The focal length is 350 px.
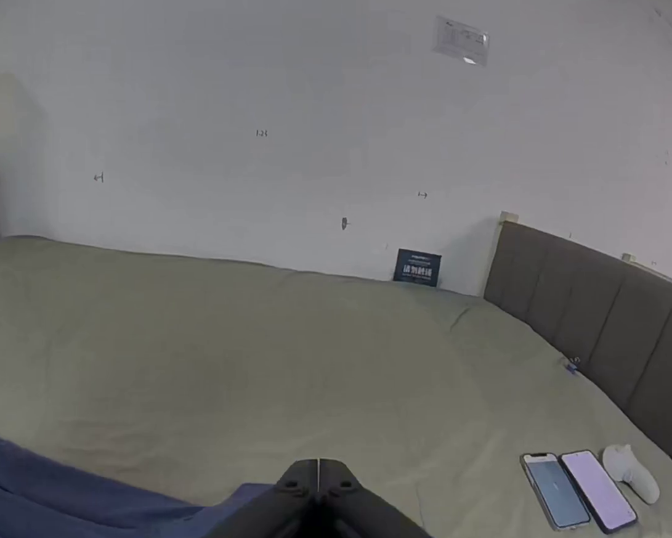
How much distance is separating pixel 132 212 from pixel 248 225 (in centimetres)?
46.8

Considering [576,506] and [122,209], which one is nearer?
[576,506]

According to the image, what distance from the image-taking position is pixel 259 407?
18.83 inches

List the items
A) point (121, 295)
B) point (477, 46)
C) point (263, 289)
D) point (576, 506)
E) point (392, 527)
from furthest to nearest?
point (477, 46), point (263, 289), point (121, 295), point (576, 506), point (392, 527)

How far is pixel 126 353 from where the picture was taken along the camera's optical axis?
53.2 cm

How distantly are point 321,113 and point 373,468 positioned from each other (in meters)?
1.118

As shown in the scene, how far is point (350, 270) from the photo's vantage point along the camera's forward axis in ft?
4.356

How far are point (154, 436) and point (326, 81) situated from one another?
3.884 ft

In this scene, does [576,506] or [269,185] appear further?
[269,185]

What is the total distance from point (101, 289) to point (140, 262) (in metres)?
0.292

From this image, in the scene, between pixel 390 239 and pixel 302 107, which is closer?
pixel 302 107

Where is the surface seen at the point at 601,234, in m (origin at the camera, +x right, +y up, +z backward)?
(1.271, 0.202, -1.376)

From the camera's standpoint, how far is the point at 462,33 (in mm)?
1116

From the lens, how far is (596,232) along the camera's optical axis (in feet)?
4.499

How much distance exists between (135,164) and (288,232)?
647mm

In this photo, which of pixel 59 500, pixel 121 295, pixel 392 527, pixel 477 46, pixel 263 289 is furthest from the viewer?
pixel 477 46

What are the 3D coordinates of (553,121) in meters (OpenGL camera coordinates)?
(0.910, 0.645, -1.225)

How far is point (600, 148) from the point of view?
4.155 feet

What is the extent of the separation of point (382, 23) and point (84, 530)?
4.893ft

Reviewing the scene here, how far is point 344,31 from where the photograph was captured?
43.01 inches

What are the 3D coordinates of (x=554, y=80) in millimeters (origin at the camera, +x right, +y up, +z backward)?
(919, 823, -1177)

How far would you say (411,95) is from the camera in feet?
3.855

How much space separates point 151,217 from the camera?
3.950 ft
